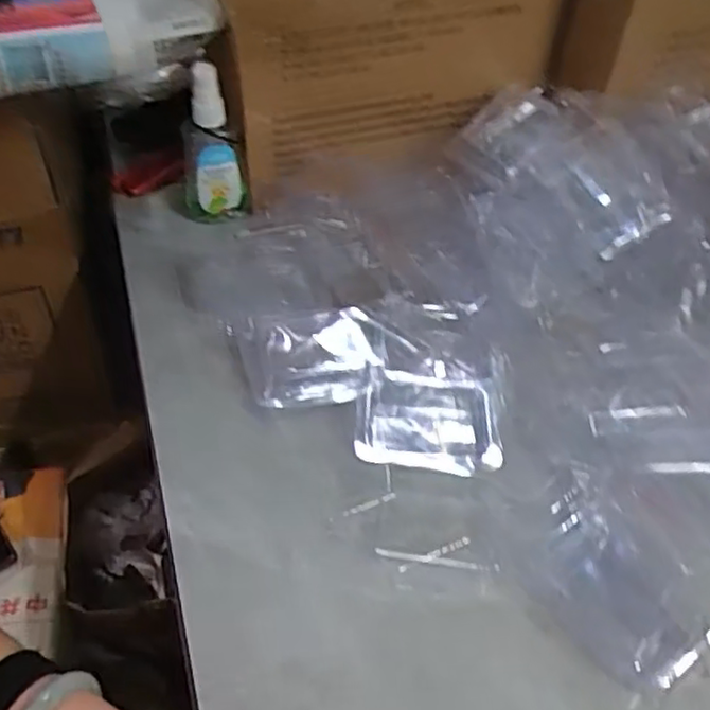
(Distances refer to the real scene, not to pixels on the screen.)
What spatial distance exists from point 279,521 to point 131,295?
0.240m

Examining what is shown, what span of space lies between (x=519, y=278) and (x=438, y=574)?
24.5cm

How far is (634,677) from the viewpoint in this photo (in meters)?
0.397

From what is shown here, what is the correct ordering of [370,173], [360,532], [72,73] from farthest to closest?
[370,173], [72,73], [360,532]

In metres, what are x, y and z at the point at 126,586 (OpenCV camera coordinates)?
(-0.257, 0.261, 0.833)

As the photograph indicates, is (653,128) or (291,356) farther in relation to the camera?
(653,128)

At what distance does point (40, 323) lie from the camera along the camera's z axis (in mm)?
757

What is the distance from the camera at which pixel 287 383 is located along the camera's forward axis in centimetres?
50.2

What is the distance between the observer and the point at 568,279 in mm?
543

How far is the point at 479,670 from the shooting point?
401 mm

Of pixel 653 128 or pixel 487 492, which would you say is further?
pixel 653 128

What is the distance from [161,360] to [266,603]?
213mm

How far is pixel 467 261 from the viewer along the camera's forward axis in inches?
22.56

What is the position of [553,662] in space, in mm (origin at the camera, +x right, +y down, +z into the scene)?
(108, 168, 403)

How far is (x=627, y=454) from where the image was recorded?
1.559 ft

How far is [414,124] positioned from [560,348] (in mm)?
246

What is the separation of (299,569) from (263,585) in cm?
2.3

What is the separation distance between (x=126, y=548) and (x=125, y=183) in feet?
1.235

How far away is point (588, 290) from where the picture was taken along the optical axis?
0.538 m

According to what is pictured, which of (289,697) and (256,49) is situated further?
(256,49)

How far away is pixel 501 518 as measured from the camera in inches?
17.98

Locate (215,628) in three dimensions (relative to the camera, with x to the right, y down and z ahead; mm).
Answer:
(-77, 151, 407)

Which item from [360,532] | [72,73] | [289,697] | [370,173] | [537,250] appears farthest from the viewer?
[370,173]
